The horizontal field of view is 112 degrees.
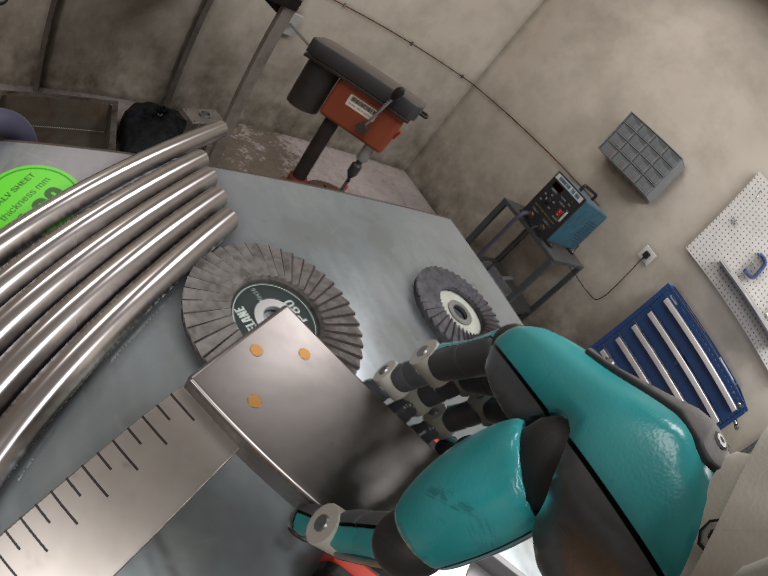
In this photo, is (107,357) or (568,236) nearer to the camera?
(107,357)

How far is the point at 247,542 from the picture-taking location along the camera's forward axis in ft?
0.41

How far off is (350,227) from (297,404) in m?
0.23

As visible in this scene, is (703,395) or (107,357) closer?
(107,357)

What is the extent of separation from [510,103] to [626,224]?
117.6cm

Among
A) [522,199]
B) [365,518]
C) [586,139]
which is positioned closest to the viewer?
[365,518]

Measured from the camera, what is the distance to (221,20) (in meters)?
1.57

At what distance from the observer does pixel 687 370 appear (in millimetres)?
1271

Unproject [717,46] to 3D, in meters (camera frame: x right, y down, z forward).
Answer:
(1.922, -1.392, 1.364)

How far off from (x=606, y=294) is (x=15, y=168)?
234.1cm

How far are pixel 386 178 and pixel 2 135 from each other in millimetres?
2781

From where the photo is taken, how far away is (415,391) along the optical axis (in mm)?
125

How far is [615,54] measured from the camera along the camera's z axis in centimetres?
185.5

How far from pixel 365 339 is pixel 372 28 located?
2.35 m

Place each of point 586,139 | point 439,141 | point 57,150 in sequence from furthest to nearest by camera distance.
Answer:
point 439,141 → point 586,139 → point 57,150

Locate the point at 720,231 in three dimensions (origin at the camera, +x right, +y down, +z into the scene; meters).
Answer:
(1.735, -0.291, 1.486)

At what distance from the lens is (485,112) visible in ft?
8.49

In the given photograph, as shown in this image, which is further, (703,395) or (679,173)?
(679,173)

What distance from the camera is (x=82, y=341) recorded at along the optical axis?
0.398 feet

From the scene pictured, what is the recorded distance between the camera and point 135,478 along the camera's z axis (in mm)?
68

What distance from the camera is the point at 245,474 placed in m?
0.14

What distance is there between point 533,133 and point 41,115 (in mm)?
2765

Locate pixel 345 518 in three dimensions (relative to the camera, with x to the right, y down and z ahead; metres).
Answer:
(-0.008, 0.048, 0.072)
